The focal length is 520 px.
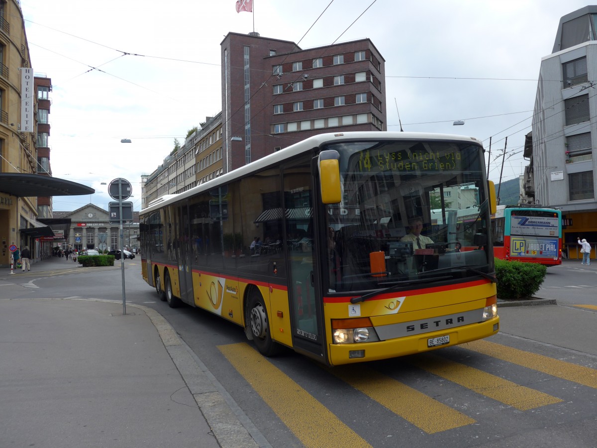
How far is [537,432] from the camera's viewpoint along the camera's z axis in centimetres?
420

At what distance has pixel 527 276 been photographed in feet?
34.9

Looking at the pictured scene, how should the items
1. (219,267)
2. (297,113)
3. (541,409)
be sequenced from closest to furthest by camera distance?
(541,409) → (219,267) → (297,113)

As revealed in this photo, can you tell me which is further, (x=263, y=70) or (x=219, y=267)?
(x=263, y=70)

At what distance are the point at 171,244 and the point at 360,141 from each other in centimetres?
781

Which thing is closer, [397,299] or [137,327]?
[397,299]

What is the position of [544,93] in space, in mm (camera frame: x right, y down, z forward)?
(20007, -10642, 42094)

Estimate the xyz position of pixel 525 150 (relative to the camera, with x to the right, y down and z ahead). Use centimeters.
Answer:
(3146, -1023, 7156)

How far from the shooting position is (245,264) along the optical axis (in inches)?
300

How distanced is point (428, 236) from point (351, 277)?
1.03 m

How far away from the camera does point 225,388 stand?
5.89 meters

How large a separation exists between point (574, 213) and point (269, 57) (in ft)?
123

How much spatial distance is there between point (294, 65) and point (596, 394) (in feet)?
182

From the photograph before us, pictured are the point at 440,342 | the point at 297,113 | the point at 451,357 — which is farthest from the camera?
the point at 297,113

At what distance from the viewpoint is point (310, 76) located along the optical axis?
56.0 m

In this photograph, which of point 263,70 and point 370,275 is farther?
point 263,70

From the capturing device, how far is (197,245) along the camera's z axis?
33.2ft

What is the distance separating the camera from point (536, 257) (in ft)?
75.1

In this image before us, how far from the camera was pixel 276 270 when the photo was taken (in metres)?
6.50

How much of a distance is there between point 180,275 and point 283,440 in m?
7.94

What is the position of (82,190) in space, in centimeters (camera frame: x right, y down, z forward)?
(-1469, -225, 3509)

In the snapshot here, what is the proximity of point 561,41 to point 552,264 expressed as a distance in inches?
1161

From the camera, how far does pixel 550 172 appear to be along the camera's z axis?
1626 inches
